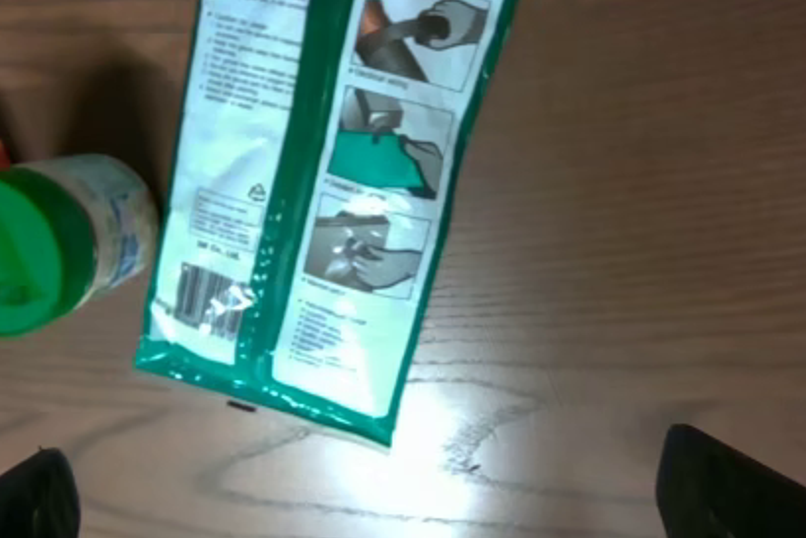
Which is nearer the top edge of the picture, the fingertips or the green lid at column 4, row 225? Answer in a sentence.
The green lid at column 4, row 225 is nearer the top of the picture than the fingertips.
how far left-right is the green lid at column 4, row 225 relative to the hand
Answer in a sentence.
The side-to-side move that centers the gripper on the green lid at column 4, row 225 is 132 millimetres left.
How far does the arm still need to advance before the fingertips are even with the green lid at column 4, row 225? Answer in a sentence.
The fingertips would draw even with the green lid at column 4, row 225 after a forward move of 152 millimetres.
